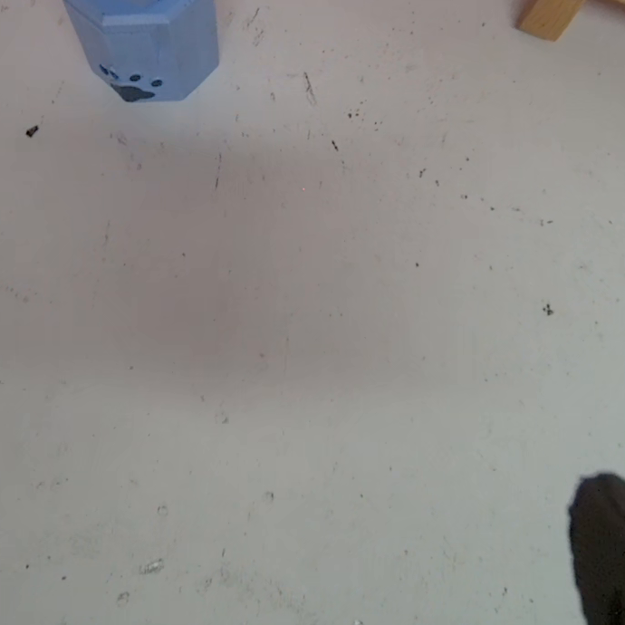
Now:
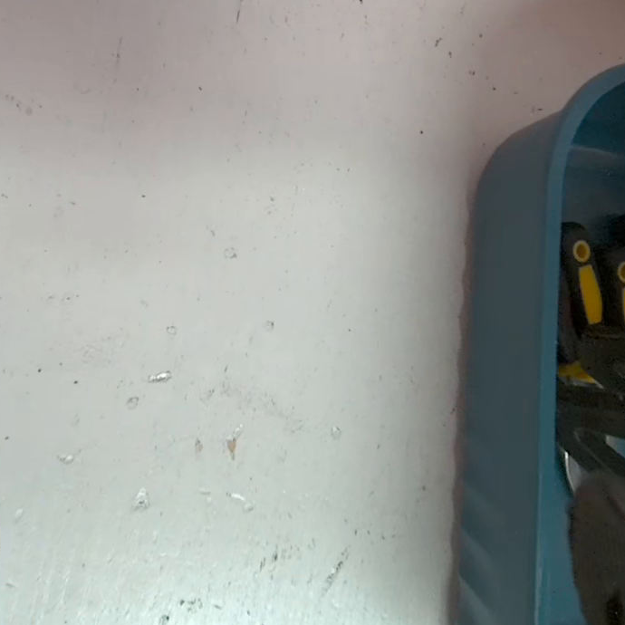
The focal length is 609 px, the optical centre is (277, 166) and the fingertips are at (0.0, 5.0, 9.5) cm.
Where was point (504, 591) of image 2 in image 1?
out of view
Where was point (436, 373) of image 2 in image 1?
[475, 543]
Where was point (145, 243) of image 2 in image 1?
[134, 416]
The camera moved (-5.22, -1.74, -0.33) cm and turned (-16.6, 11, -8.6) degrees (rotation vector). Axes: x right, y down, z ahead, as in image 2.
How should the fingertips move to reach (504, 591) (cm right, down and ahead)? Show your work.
Match in image 1: out of view, so can't triangulate
Depth ≈ 19.7 cm
Right of the camera ≈ 7.4 cm
Down from the camera ≈ 12.9 cm
Offset = (right, down, depth) − fingertips = (7.4, 12.9, 19.7) − (0.0, 5.0, 9.5) = (7.4, 7.9, 10.2) cm
Would the fingertips close on that exact spot? no
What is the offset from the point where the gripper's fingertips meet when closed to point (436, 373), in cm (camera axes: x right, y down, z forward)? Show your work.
Match in image 1: (475, 543)
Lens distortion: small
Without the rotation = (475, 543) rotated by (16.6, -11, 8.6) degrees = (299, 336)
Disparity in x = 299 − 436 = -137 px
Pixels from centre = 299 − 277 = 22 px
Depth = (focal length × move right − pixels from centre × move ahead) / disparity = (609 × (-5.22) − 22 × (-0.33)) / (-137) = (-3178.98 − (-7.26)) / (-137) = -3171.72 / (-137) = 23.2 cm
Right of the camera ≈ 6.0 cm
Down from the camera ≈ 7.4 cm
Offset = (right, down, depth) − fingertips = (6.0, 7.4, 23.2) − (0.0, 5.0, 9.5) = (6.0, 2.4, 13.7) cm
Would the fingertips close on that exact spot? no
